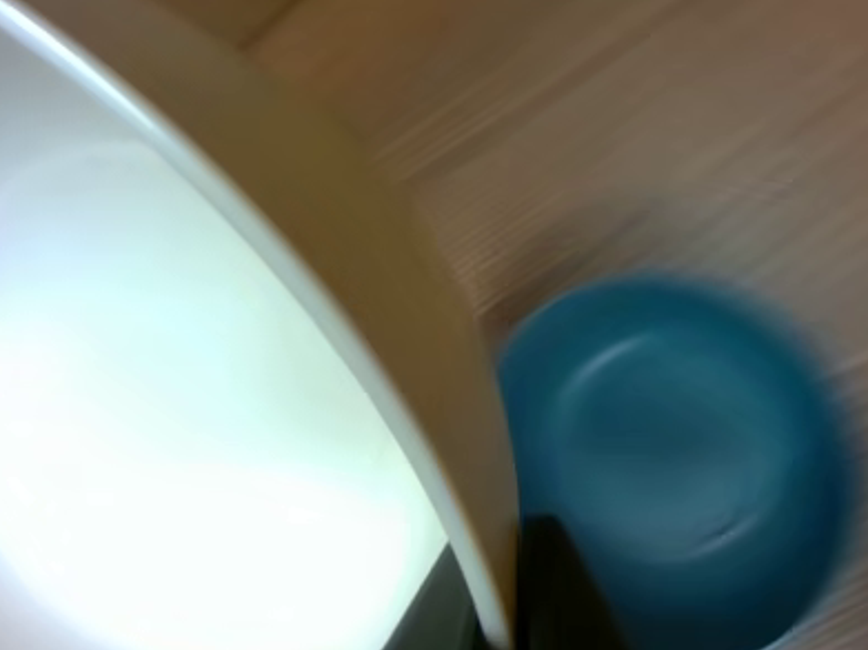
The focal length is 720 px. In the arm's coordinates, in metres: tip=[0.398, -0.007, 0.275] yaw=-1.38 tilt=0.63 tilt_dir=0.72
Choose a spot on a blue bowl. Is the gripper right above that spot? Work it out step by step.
Blue bowl: pixel (682, 451)
Where the gripper would land: (699, 417)
Offset right in the picture ≈ -0.008 m
Offset up in the picture ≈ -0.017 m
Picture right, in the arm's axes = (cos(yaw), sin(yaw)) = (cos(-1.38), sin(-1.38)) = (0.190, -0.982)
Picture up, in the arm's axes = (-sin(yaw), cos(yaw)) = (0.982, 0.190)
Move = offset right * picture right + offset up * picture up = -0.008 * (0.190, -0.982) + (-0.017) * (0.982, 0.190) = (-0.018, 0.005) m
New position = tip + move = (0.398, -0.007) + (-0.018, 0.005) = (0.380, -0.002) m
Distance to move = sqrt((-0.018)^2 + 0.005^2) = 0.019 m
Lined up (within 0.02 m)? 0.019 < 0.02, so yes
